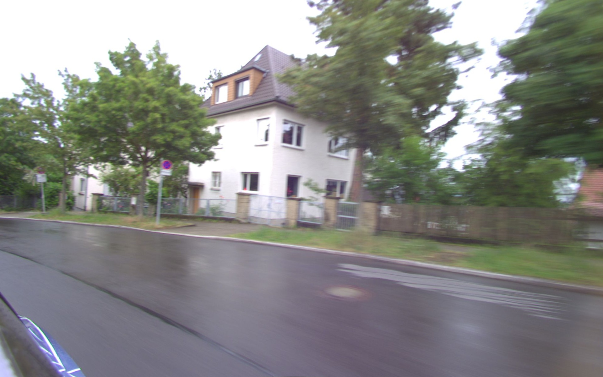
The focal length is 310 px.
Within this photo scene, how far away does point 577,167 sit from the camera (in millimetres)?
9981

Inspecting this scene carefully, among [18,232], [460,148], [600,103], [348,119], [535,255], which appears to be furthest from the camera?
[18,232]

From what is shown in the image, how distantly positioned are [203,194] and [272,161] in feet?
24.5

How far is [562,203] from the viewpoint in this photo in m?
10.7

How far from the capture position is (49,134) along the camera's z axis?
16.9m

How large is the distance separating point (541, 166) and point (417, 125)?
4.80m

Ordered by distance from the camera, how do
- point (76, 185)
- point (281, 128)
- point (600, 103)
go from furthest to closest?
point (76, 185) > point (281, 128) > point (600, 103)

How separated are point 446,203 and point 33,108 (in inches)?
795

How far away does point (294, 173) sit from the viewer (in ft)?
60.6

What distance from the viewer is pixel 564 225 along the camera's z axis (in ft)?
28.3

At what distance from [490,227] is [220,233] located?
9518 mm

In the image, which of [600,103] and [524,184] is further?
[524,184]

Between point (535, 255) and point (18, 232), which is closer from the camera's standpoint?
point (535, 255)

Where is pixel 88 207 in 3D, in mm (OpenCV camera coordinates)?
(-16727, 1564, 25106)

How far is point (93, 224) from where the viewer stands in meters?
15.5

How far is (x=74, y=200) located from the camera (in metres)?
24.9

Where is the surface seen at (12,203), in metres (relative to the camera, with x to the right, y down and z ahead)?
(-27.06, 1.44, 29.82)

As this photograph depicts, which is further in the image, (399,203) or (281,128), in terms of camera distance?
(281,128)

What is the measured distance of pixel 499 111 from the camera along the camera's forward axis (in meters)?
11.8

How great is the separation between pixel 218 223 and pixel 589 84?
15326 mm

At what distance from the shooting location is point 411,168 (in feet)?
37.5

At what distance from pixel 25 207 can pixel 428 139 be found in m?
30.4

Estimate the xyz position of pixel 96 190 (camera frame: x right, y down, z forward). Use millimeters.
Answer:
(-16262, 281, 25437)
